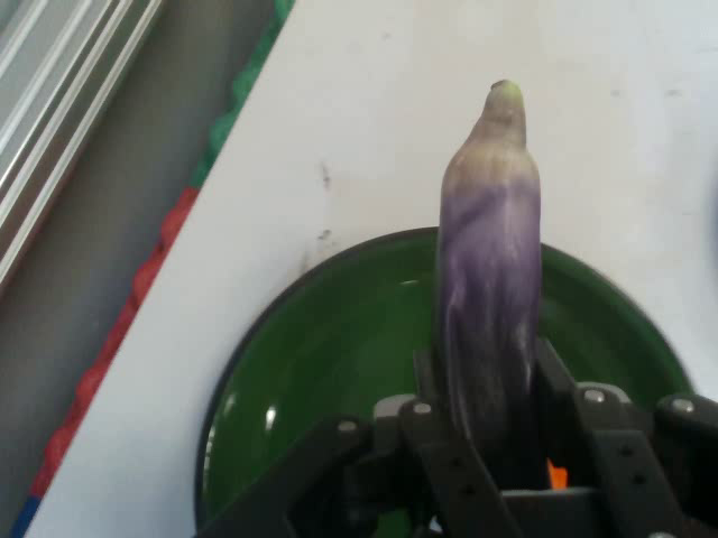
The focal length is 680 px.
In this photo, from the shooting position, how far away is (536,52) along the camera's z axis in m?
0.38

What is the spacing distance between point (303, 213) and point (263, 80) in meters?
0.09

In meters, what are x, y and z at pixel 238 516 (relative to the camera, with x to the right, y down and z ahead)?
(-0.019, 0.039, 0.107)

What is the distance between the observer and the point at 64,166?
476 millimetres

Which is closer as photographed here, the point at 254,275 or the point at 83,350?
the point at 254,275

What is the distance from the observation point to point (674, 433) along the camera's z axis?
137 millimetres

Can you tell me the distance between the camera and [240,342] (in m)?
0.32

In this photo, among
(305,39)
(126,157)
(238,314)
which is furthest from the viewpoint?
(126,157)

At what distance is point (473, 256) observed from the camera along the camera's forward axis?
0.16 metres

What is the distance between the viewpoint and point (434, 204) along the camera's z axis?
35.9 cm

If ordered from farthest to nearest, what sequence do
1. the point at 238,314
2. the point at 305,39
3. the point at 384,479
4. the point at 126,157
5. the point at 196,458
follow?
the point at 126,157
the point at 305,39
the point at 238,314
the point at 196,458
the point at 384,479

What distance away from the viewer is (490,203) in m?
0.16

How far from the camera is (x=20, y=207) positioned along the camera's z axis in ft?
1.45

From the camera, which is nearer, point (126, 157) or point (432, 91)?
point (432, 91)

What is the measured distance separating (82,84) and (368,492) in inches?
16.03

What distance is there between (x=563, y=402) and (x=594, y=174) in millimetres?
241

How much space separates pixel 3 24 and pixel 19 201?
110mm

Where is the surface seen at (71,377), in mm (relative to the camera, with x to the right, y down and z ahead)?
(-238, 90, 564)

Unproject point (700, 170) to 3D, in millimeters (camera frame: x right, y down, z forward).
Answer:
(177, -51, 356)

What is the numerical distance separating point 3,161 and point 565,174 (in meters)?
0.33

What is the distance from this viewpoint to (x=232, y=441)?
1.019 ft

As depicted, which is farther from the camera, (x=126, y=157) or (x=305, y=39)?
(x=126, y=157)

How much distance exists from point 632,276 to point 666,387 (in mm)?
62
